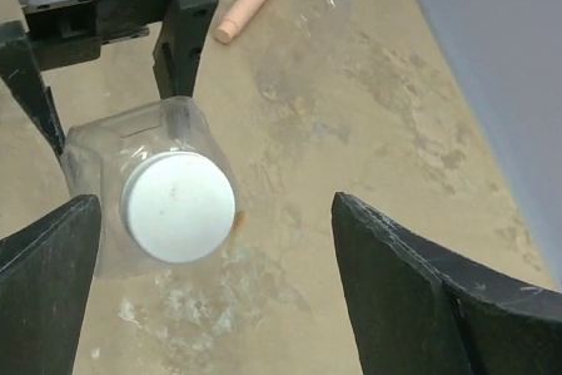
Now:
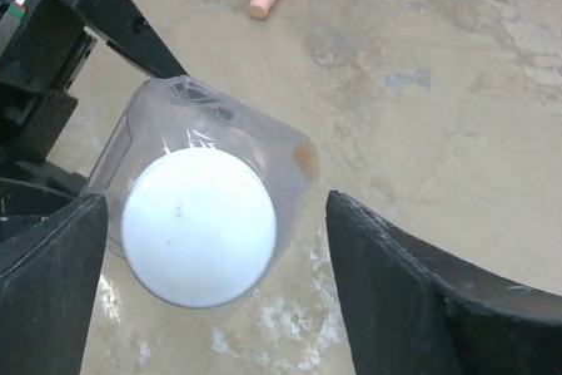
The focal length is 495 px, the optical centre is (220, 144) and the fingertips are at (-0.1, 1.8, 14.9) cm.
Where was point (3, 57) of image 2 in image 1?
out of view
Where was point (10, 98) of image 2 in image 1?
[72, 17]
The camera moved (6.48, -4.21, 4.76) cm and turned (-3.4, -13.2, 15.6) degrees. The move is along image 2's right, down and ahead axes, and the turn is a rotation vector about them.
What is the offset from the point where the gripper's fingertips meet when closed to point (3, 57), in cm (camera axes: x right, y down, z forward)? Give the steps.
Match in image 1: out of view, so can't triangulate
Depth by eye ≈ 18.6 cm
Right of the camera = (x - centre x) * depth / focal length = (3 - 220) * 18.6 / 495 = -8.2 cm
Down from the camera = (y - centre y) * depth / focal length = (57 - 144) * 18.6 / 495 = -3.3 cm
From the fingertips = (right, down, depth) - fingertips = (-8.2, -3.3, 18.6) - (-0.1, 1.8, 14.9) = (-8.1, -5.1, 3.7) cm
Between the fingers? no
